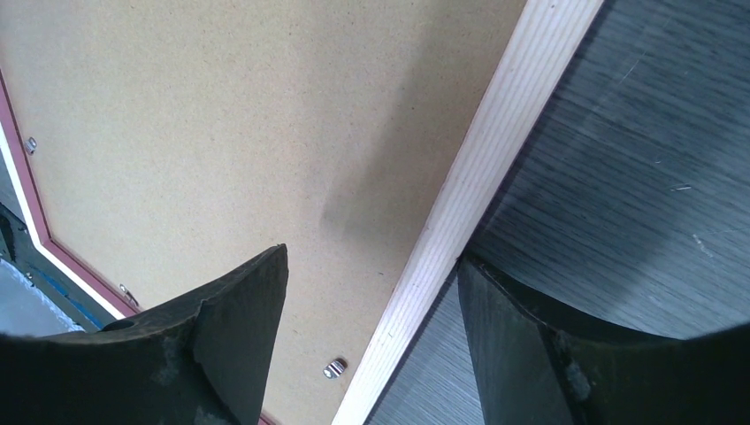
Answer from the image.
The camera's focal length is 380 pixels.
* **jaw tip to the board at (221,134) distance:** 3.8 inches
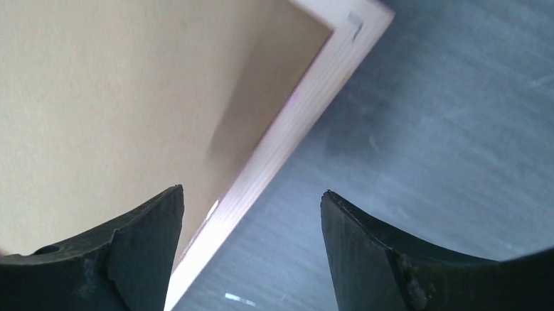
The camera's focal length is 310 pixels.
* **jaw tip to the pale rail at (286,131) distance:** 1.7 inches
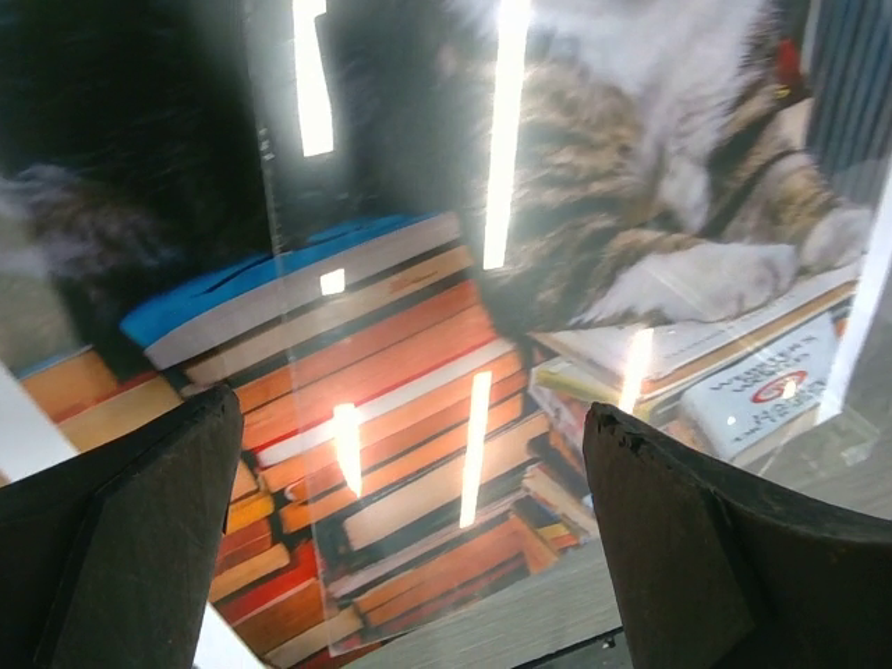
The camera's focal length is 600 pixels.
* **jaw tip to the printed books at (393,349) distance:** 1.0 inches
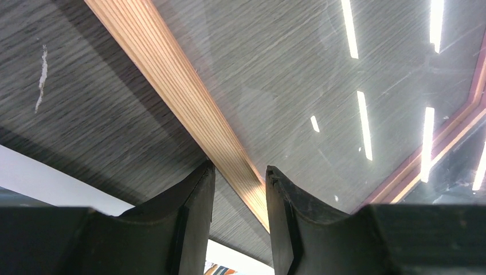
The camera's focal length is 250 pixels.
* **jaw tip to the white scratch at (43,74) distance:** 4.0 inches
